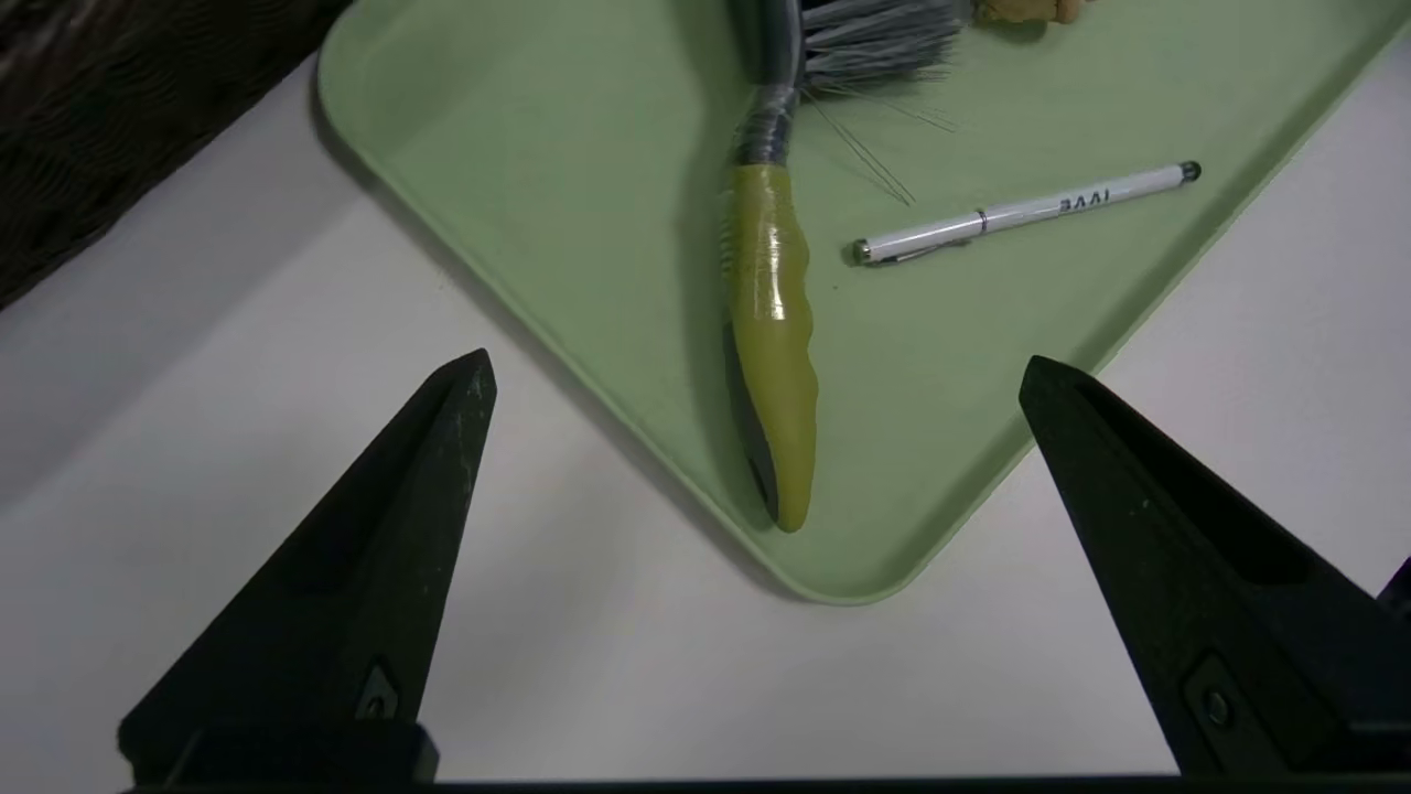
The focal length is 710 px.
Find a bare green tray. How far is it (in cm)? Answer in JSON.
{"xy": [536, 114], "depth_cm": 24.8}
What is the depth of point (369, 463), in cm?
9.1
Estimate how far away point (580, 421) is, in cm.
24.2
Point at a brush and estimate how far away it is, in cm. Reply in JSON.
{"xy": [830, 47], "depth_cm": 23.5}
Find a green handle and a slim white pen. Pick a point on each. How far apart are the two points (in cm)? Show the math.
Green handle: pixel (772, 315), depth ≈ 22.2 cm
Slim white pen: pixel (898, 246), depth ≈ 25.0 cm
Gap in the image plane ≈ 5.5 cm
Depth gap = 25.0 − 22.2 = 2.8 cm
Straight-line distance = √(gap in the image plane² + depth gap²) = √(5.5² + 2.8²) = 6.2 cm
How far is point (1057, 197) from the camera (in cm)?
25.8
